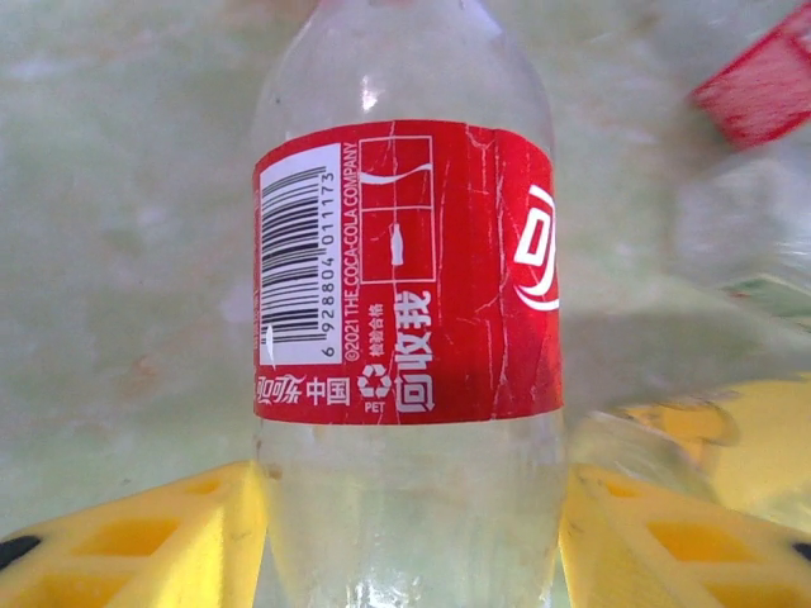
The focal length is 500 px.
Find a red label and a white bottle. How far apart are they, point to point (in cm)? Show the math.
Red label: at (407, 291), depth ≈ 7.2 cm
White bottle: at (432, 513), depth ≈ 7.0 cm
Offset in the image plane ≈ 3.1 cm
Depth offset = 7.2 − 7.0 = 0.2 cm
Total distance = √(offset in the image plane² + depth offset²) = √(3.1² + 0.2²) = 3.1 cm
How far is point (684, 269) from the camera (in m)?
0.250
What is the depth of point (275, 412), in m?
0.078
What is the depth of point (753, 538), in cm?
6.2
